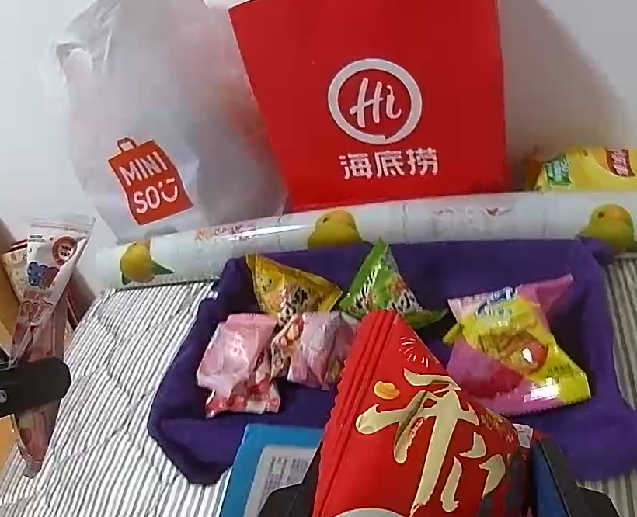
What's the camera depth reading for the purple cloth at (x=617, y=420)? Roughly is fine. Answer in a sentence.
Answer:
In camera coordinates, the purple cloth at (x=617, y=420) has a depth of 23 centimeters.
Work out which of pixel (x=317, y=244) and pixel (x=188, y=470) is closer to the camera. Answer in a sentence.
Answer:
Measured from the camera, the closer of pixel (x=317, y=244) and pixel (x=188, y=470) is pixel (x=188, y=470).
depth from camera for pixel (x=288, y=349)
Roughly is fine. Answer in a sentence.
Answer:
The distance from the camera to pixel (x=288, y=349) is 35 centimeters.
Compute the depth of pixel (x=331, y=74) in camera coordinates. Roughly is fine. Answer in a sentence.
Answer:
The z-distance from the camera to pixel (x=331, y=74) is 40 centimeters.
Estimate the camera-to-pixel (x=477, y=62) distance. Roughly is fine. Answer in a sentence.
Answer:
The depth of pixel (x=477, y=62) is 36 centimeters.
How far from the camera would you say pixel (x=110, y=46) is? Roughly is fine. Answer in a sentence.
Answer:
From where the picture was taken, pixel (x=110, y=46) is about 39 centimeters away.
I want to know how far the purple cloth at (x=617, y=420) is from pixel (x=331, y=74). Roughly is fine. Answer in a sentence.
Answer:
As the crow flies, the purple cloth at (x=617, y=420) to pixel (x=331, y=74) is 35 centimeters.
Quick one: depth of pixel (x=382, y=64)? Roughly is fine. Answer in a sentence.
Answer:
The distance between the lens and pixel (x=382, y=64) is 39 centimeters.
